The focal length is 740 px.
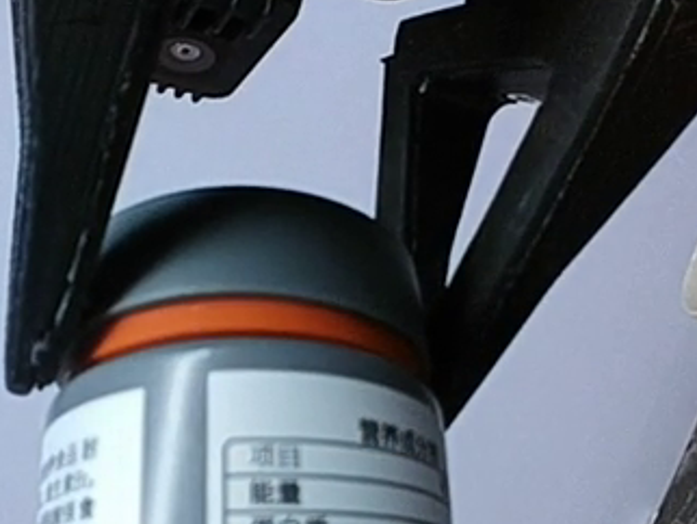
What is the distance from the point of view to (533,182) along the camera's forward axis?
0.092 meters

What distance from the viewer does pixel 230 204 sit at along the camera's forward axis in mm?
79

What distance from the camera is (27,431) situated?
633 millimetres

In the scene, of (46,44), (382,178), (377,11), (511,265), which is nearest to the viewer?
(46,44)

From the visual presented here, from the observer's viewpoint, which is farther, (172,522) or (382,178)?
(382,178)

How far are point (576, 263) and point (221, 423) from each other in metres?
0.660

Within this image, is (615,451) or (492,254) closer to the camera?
(492,254)

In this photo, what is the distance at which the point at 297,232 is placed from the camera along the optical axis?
7.9 cm

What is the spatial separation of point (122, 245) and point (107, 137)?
0.015 meters

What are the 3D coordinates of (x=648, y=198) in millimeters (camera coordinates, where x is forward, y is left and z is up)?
(704, -299, 69)

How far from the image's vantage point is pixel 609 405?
66.2cm

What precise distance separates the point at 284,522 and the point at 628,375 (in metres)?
0.667

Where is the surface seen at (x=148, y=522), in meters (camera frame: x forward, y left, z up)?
(0.063, 0.018, -0.024)

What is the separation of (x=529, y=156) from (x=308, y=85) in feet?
2.102

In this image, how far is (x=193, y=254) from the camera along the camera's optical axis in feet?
0.247

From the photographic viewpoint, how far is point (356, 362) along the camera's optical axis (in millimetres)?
75

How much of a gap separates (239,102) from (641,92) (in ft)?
2.131

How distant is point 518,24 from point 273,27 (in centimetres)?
8.2

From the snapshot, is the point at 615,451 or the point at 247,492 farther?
the point at 615,451

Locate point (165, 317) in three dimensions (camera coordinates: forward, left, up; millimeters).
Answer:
(72, 18, -5)

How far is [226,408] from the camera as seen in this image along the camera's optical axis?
68 millimetres

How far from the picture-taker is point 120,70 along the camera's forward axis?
0.064m

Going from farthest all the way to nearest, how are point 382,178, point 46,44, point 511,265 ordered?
point 382,178, point 511,265, point 46,44
